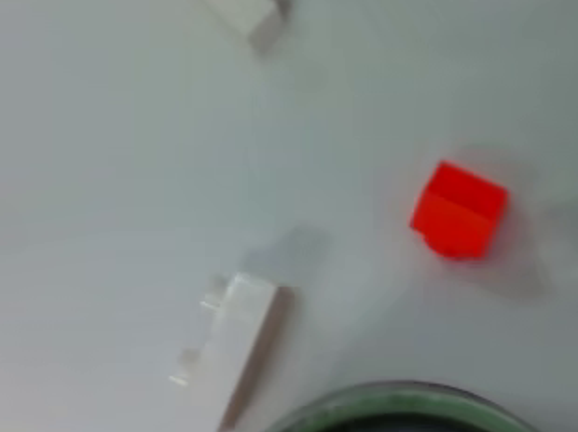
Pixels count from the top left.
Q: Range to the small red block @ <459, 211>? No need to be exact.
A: Roughly 0.23 meters.
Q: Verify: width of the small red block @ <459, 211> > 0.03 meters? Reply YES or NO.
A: NO
